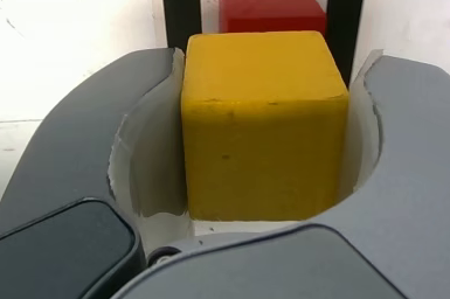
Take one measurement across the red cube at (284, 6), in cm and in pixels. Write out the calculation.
Physical span ≈ 4.2 cm
Edges: (219, 5), (320, 7)
Span in pixels = √((320 - 219)² + (7 - 5)²) = 101 px
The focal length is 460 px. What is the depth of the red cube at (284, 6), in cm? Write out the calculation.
Depth = focal length × physical span / span in pixels = 460 × 4.2 / 101 = 19.1 cm
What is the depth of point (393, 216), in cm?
6.3
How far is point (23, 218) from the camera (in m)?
0.07
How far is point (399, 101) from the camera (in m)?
0.09
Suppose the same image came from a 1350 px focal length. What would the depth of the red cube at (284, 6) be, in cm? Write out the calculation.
Depth = focal length × physical span / span in pixels = 1350 × 4.2 / 101 = 56.1 cm
